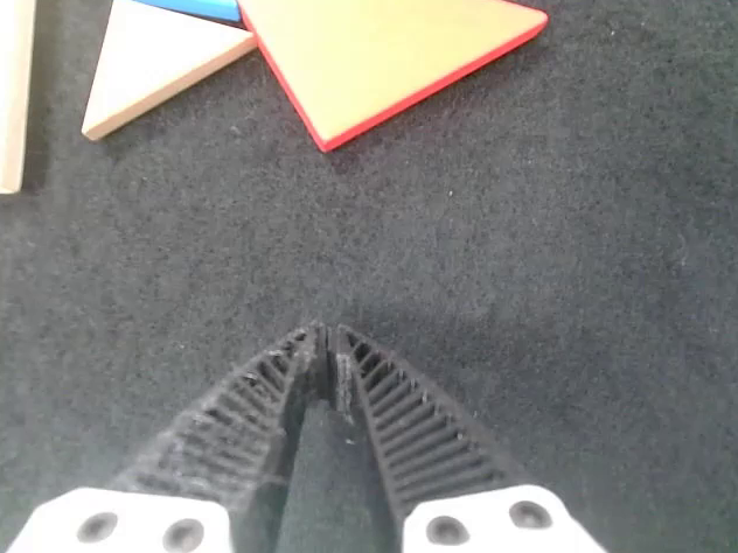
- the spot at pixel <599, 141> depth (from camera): 15.5 cm
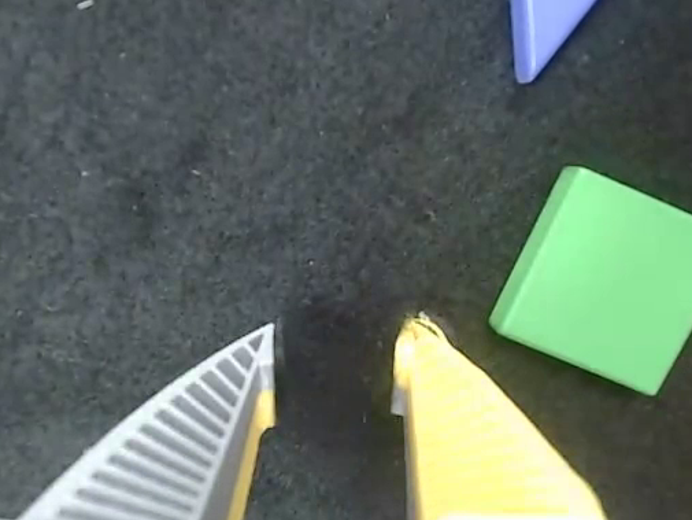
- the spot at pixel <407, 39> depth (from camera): 13.1 cm
